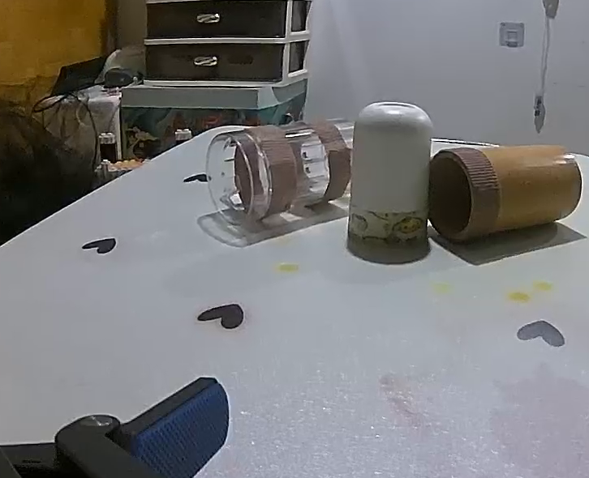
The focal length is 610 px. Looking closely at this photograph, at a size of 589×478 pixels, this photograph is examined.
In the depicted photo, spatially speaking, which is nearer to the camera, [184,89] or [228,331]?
[228,331]

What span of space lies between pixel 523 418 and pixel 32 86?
49.46 inches

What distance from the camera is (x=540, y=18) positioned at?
119.0cm

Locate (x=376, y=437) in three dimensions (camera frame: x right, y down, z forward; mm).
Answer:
(35, 89, 261)

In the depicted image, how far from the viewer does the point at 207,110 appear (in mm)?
1195

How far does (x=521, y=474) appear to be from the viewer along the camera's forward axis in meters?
0.230

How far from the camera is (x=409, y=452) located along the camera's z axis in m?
0.249

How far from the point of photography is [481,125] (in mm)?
1315

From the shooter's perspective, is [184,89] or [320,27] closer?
[184,89]

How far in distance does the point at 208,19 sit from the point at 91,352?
39.80 inches

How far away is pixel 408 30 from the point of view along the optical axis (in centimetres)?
129.6

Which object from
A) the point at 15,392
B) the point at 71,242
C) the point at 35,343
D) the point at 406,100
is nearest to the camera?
the point at 15,392

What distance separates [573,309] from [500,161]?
13.7 centimetres

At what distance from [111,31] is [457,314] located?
139.5 cm

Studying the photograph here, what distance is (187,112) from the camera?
121.1cm

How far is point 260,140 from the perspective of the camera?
0.478 m

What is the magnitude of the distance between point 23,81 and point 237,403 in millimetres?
1150

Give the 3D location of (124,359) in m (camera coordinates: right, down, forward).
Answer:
(-0.096, 0.065, 0.324)

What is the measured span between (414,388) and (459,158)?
0.674 ft

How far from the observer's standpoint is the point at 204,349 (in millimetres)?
332

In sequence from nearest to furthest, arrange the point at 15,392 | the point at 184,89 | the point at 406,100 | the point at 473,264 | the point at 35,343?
the point at 15,392, the point at 35,343, the point at 473,264, the point at 184,89, the point at 406,100

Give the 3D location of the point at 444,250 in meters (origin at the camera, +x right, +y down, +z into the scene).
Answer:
(0.113, 0.009, 0.449)

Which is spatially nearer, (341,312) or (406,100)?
(341,312)
